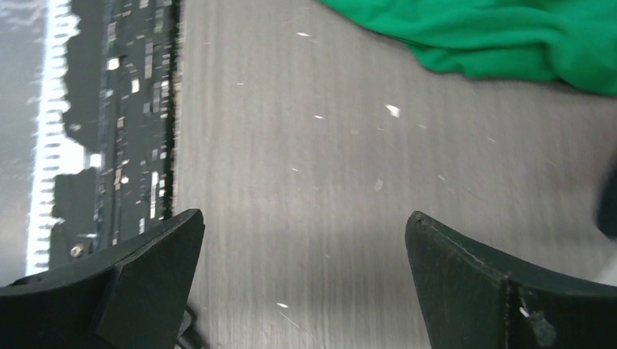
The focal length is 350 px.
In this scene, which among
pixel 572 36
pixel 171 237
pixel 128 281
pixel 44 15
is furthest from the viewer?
pixel 44 15

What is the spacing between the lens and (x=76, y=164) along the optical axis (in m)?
0.315

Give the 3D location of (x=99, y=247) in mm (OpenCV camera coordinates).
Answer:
(-181, 64, 301)

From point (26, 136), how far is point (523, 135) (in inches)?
17.34

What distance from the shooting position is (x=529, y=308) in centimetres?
6.5

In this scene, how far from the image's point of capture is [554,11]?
26.1 cm

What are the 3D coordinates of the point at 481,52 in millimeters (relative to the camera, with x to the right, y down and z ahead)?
(131, -92, 263)

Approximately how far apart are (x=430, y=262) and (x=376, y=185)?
0.557 ft

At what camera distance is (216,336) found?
0.926ft

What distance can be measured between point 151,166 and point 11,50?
0.193 m

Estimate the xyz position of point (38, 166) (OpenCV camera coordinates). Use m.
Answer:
(-0.249, -0.008, 0.319)

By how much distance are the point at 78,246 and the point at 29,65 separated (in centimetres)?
18.7

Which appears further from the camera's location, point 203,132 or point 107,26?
point 107,26

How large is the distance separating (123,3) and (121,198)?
18.9cm

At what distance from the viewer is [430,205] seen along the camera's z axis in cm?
27.9

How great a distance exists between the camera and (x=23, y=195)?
0.316m

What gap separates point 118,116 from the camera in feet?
1.048

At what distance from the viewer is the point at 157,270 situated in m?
0.107

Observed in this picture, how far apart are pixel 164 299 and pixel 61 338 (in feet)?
0.153

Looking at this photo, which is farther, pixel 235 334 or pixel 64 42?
pixel 64 42

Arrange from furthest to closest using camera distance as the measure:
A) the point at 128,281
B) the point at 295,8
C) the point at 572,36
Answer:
1. the point at 295,8
2. the point at 572,36
3. the point at 128,281

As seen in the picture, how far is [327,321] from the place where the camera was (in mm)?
275

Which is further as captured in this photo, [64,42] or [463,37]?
[64,42]
